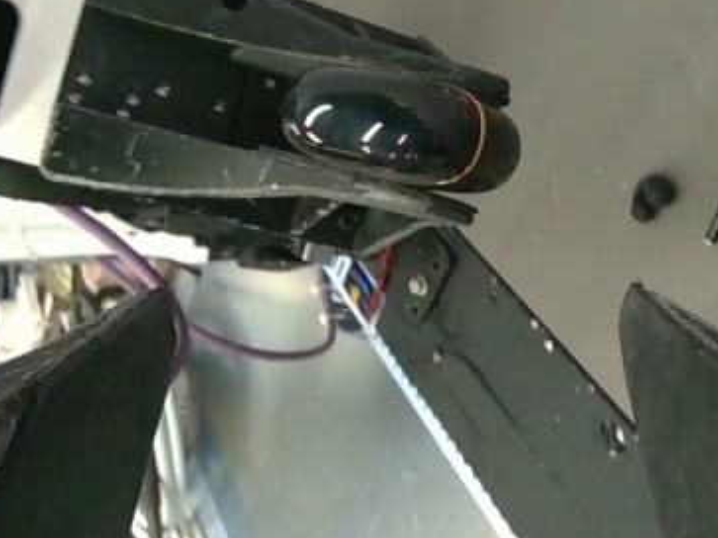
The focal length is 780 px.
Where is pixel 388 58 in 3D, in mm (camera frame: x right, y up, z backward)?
(7, 51, -184)

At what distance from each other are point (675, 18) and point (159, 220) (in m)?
0.281

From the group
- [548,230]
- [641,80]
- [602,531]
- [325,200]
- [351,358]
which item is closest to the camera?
[325,200]

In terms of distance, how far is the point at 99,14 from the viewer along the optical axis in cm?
21.9

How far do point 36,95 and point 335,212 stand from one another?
0.310ft

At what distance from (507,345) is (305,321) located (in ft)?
0.837

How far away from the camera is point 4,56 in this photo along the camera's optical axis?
230mm

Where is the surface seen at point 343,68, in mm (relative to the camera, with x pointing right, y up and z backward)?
(-3, 45, -171)

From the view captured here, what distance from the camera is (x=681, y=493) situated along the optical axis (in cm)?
11.6

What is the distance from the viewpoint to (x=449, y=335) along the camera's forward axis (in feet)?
1.769

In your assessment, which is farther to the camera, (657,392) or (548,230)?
(548,230)

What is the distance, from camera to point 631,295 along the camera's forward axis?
0.461 feet

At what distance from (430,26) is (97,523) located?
498mm

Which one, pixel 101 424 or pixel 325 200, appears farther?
pixel 325 200

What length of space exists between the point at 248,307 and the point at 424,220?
61.3cm

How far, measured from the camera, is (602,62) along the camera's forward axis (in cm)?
42.6

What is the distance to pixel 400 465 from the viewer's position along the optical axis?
0.590m

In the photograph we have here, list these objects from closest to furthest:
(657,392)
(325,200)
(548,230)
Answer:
(657,392), (325,200), (548,230)

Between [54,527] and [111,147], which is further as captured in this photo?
[111,147]

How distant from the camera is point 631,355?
0.139m

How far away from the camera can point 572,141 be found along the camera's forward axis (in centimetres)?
44.8

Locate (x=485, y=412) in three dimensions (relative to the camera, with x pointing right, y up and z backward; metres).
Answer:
(0.083, -0.093, -0.510)

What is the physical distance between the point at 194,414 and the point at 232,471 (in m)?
0.089
